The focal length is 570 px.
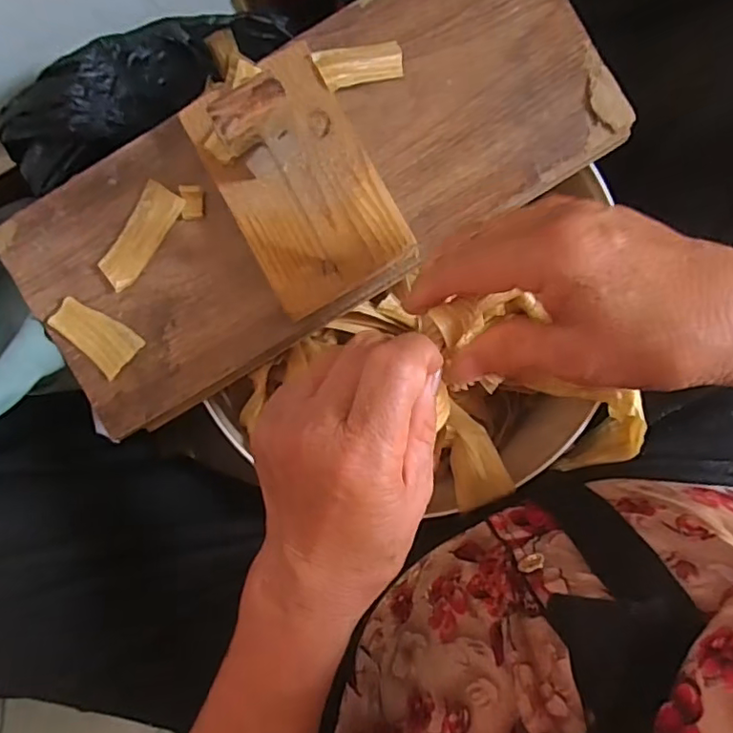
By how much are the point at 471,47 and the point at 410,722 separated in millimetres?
394

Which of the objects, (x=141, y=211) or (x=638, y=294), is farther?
(x=141, y=211)

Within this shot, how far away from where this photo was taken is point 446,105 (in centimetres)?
36.0

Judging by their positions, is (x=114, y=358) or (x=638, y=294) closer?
(x=638, y=294)

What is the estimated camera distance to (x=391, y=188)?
0.362m

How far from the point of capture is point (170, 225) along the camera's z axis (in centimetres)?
36.6

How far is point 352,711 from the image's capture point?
1.147 ft

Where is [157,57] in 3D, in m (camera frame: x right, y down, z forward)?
(-0.170, -0.251, 0.466)

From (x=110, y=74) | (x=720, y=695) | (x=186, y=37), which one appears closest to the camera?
(x=720, y=695)

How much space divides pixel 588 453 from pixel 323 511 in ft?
0.840

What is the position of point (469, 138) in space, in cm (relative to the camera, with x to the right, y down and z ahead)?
(6.5, -14.4, 36.1)

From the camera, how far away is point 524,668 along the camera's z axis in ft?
0.854

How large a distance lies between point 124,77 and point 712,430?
495 millimetres

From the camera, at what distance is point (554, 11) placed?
1.172ft

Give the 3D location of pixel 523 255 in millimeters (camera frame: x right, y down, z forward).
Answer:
(60, -43, 219)

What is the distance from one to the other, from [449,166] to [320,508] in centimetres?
24.1

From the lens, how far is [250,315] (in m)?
0.370

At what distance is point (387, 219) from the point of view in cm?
34.6

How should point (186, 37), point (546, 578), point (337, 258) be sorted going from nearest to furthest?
point (546, 578), point (337, 258), point (186, 37)

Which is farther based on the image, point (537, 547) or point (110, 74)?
point (110, 74)

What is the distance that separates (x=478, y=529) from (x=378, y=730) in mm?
126

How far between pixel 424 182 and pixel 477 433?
167 millimetres

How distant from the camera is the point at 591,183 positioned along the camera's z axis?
0.386 m
